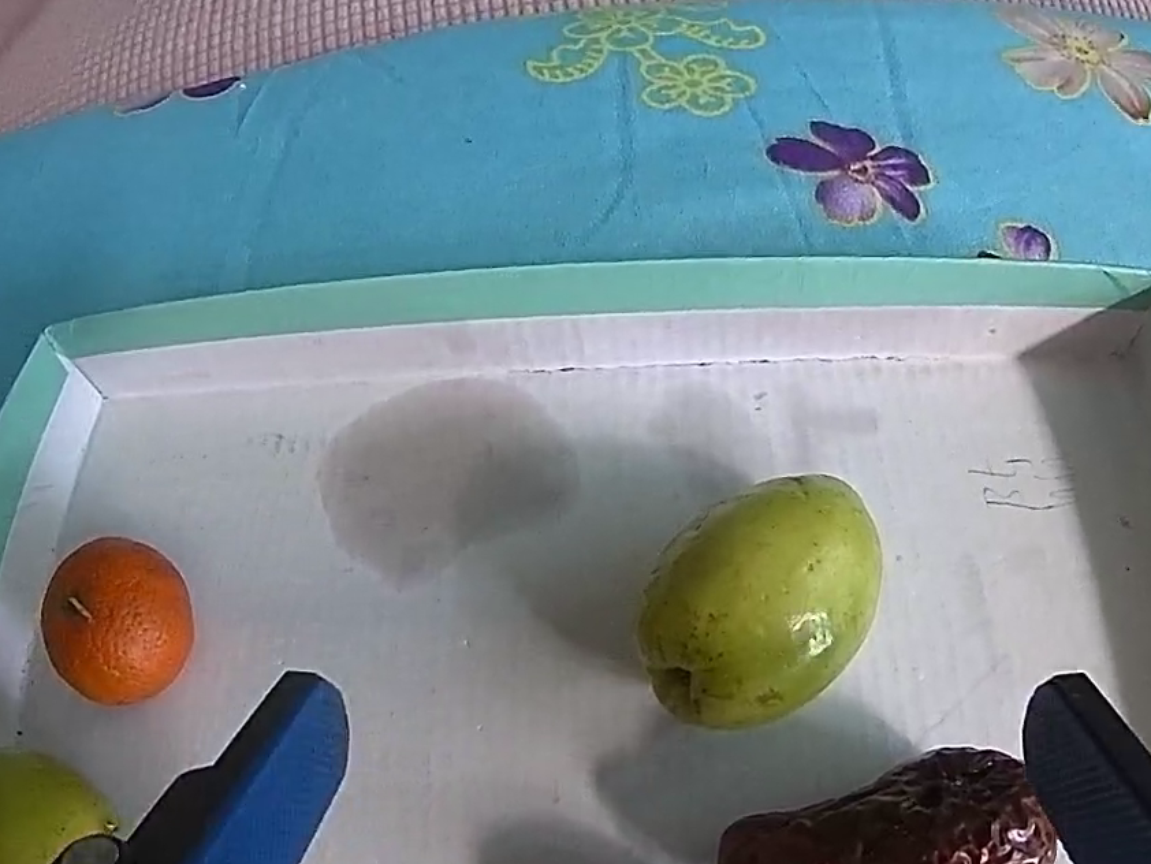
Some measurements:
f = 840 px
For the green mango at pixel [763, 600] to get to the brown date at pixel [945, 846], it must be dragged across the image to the right.
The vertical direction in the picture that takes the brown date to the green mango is up.
